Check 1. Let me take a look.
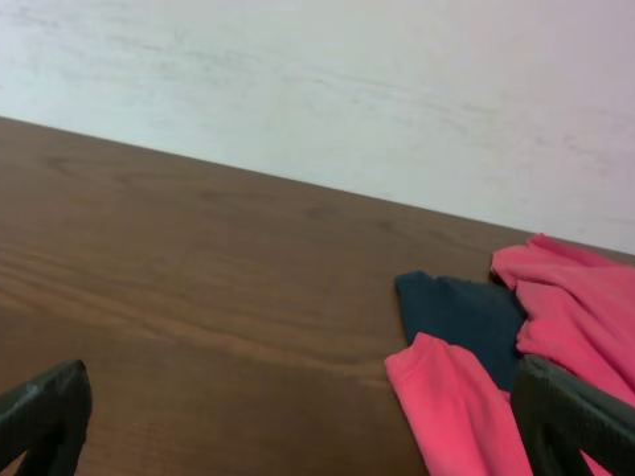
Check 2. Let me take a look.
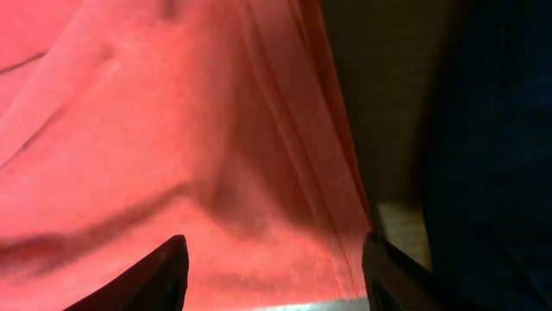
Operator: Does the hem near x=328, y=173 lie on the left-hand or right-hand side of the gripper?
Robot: right
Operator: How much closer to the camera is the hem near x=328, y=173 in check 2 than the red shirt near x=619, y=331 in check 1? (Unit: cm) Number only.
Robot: 25.2
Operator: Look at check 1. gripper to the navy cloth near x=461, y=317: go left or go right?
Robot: right
